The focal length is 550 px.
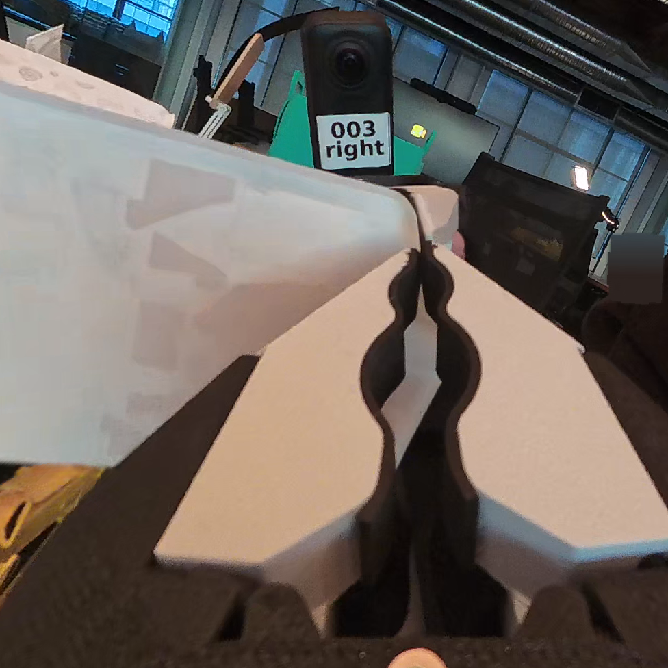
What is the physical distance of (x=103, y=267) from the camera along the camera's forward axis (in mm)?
145

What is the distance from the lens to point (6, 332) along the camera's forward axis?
0.149 metres

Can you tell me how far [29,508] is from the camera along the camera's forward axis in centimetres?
21.4

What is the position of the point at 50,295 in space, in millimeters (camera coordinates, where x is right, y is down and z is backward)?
(-65, -10, -147)

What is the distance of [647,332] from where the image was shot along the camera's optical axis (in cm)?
34.3

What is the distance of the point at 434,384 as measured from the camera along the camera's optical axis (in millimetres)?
154

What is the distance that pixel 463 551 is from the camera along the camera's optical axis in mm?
77

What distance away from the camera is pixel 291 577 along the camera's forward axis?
6.8cm

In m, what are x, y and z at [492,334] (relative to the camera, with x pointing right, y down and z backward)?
(0.030, 0.000, -0.097)

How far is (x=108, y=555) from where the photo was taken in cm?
7.2

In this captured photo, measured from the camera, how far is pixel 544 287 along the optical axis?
1222 mm

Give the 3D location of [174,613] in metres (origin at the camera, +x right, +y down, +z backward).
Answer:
(-0.015, 0.029, -0.065)
